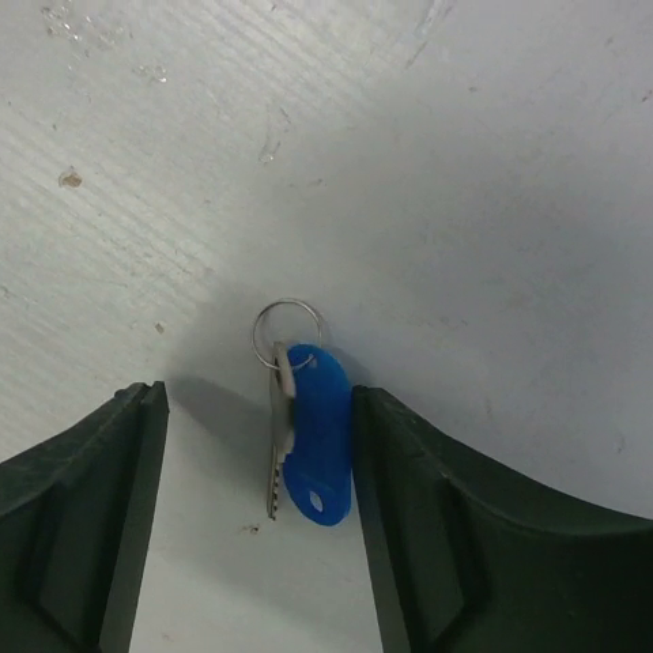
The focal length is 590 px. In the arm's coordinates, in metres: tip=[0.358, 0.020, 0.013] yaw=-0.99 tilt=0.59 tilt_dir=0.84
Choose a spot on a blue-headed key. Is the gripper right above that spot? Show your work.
Blue-headed key: at (317, 438)
Where the gripper would land: (260, 388)
Gap right in the image ≈ 0.016 m
Gap up in the image ≈ -0.010 m
Image right, in the arm's axes = (cos(yaw), sin(yaw)) = (cos(-0.99), sin(-0.99)) = (0.549, -0.836)
Image up, in the arm's axes = (-sin(yaw), cos(yaw)) = (0.836, 0.549)
Move = gap right × image right + gap up × image up = 0.016 × (0.549, -0.836) + (-0.010) × (0.836, 0.549) = (0.000, -0.019) m
Goal = tip + move = (0.358, 0.020) + (0.000, -0.019) = (0.358, 0.001) m
Length of the move = √(0.000² + (-0.019)²) = 0.019 m
Lined up (within 0.02 m)? 0.019 < 0.02, so yes
